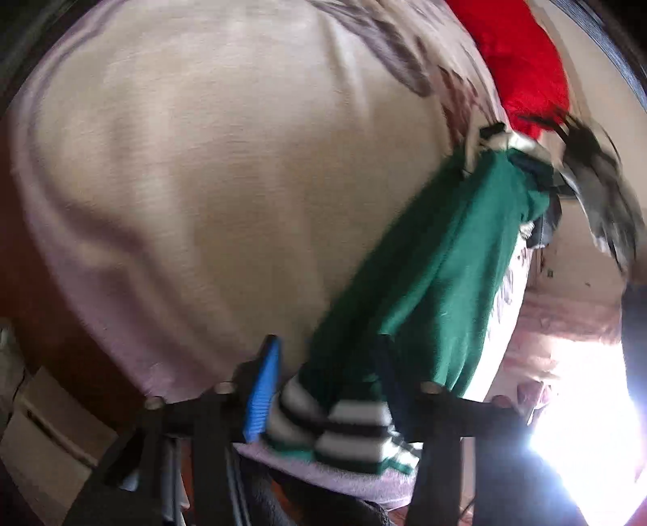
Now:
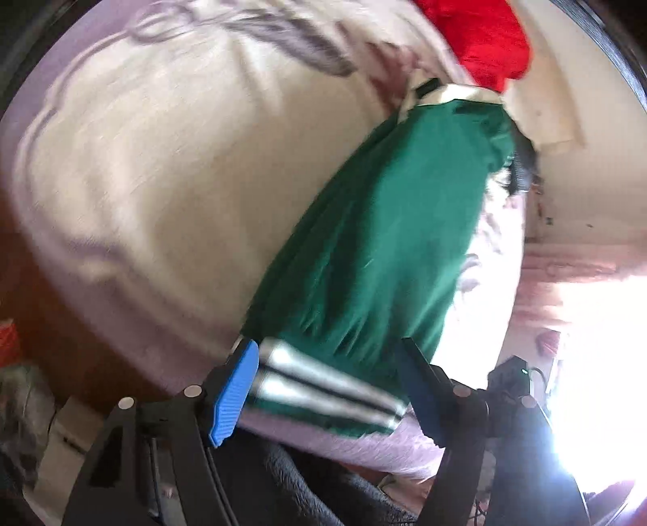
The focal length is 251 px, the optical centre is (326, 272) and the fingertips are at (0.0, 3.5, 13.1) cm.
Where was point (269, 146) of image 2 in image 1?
[347, 150]
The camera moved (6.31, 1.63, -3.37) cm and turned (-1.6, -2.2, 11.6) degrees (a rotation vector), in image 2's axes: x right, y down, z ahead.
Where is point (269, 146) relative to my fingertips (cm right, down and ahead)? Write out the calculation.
In image 1: (347, 150)
Lens distortion: too large to triangulate
Estimated depth ~ 23.7 cm
Right of the camera ~ -6.1 cm
Down from the camera ~ -13.4 cm
From the fingertips = (right, down, depth) - fingertips = (-6.1, -13.4, 23.7) - (0.0, 3.5, 13.1) = (-6.1, -16.9, 10.6) cm
Between the fingers? no
